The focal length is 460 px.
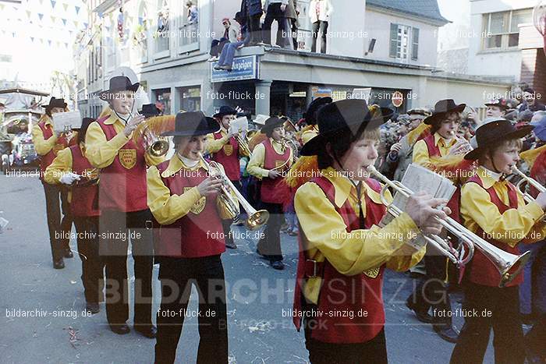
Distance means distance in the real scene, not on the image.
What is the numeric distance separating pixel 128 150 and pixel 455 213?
9.59 feet

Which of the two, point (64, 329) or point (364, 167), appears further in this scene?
point (64, 329)

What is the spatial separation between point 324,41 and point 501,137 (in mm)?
12537

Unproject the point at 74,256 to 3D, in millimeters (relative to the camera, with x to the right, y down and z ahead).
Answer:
(-2915, 1100, 6703)

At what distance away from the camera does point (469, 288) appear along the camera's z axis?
10.1ft

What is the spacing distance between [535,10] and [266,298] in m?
10.2

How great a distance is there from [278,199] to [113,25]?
25.2m

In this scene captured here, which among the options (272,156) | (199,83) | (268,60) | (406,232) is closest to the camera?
(406,232)

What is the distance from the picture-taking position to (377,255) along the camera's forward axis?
2.04m

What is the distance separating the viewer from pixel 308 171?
245 centimetres

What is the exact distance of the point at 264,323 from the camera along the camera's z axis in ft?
14.5

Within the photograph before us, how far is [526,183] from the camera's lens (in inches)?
174

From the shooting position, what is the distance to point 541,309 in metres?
3.79

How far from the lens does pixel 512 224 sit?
2811 mm

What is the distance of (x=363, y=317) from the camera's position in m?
2.34

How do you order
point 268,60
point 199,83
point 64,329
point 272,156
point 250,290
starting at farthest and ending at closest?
point 199,83, point 268,60, point 272,156, point 250,290, point 64,329

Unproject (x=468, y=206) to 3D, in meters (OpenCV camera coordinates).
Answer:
(1.27, 0.16, 2.97)

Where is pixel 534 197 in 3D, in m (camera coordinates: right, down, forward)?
(2.36, 0.14, 4.11)

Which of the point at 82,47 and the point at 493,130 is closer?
the point at 493,130

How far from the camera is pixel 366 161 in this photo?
2.29 metres

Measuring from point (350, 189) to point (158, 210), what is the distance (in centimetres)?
141

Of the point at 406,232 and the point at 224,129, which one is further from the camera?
the point at 224,129

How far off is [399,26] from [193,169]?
19180mm
